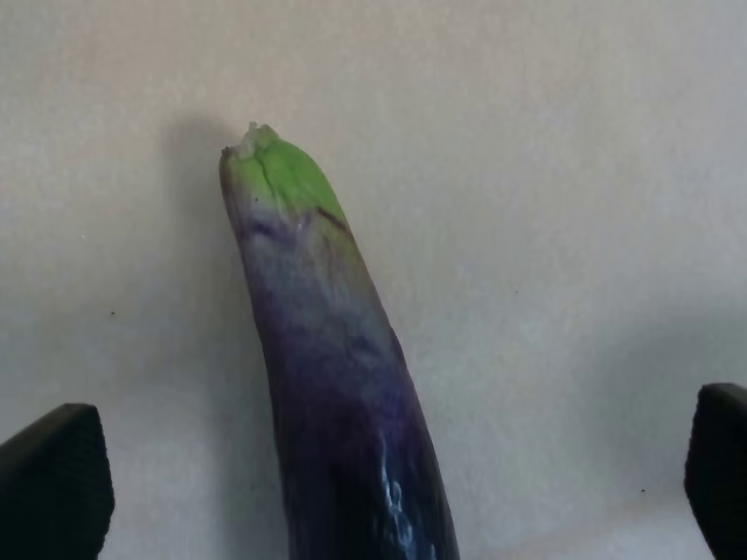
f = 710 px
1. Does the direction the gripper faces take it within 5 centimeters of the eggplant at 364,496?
yes
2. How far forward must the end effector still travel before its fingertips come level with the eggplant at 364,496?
approx. 30 millimeters
